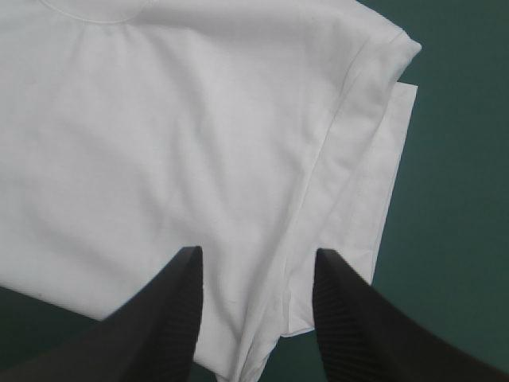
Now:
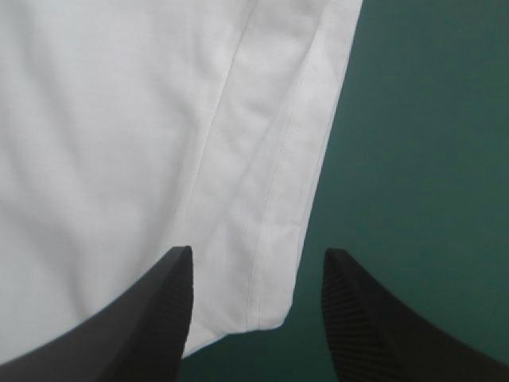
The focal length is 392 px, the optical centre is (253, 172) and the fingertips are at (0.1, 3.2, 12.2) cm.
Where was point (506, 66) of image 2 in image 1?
out of view
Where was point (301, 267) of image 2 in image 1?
[374, 283]
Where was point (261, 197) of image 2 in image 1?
[343, 228]
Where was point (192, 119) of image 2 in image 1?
[299, 169]
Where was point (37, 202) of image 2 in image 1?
[196, 219]
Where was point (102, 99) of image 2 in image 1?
[242, 155]
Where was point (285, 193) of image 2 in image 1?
[361, 225]
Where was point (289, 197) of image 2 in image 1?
[365, 229]
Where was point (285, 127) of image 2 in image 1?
[361, 179]
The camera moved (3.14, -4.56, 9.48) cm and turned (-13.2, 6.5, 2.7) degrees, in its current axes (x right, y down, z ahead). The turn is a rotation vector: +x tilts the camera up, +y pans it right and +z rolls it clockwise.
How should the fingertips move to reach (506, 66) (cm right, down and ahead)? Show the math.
Same point in image 1: out of view, so can't triangulate
Depth by eye ≈ 21.5 cm
Right of the camera ≈ 13.7 cm
Down from the camera ≈ -5.8 cm
From the fingertips = (right, down, depth) − fingertips = (13.7, -5.8, 21.5) − (0.1, 3.2, 12.2) = (13.6, -9.0, 9.3) cm
Between the fingers? no
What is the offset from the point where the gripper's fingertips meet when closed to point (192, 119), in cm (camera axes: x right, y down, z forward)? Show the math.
Same point in image 1: (299, 169)
Lens distortion: small
Without the rotation = (299, 169) rotated by (13.2, -6.5, -2.7) degrees = (252, 76)
Parallax in x = 252 − 192 = 60 px
Pixels from centre = 252 − 253 = -1 px
Depth = (focal length × move right − pixels from centre × move ahead) ÷ parallax = (392 × 3.14 − (-1) × 9.48) ÷ 60 = (1230.88 − (-9.48)) ÷ 60 = 1240.36 ÷ 60 = 20.7 cm
Right of the camera = (x − centre x) × depth ÷ focal length = (192 − 253) × 20.7 ÷ 392 = -3.2 cm
Down from the camera = (y − centre y) × depth ÷ focal length = (119 − 172) × 20.7 ÷ 392 = -2.8 cm
From the fingertips = (right, down, depth) − fingertips = (-3.2, -2.8, 20.7) − (0.1, 3.2, 12.2) = (-3.3, -6.0, 8.5) cm
Between the fingers? no
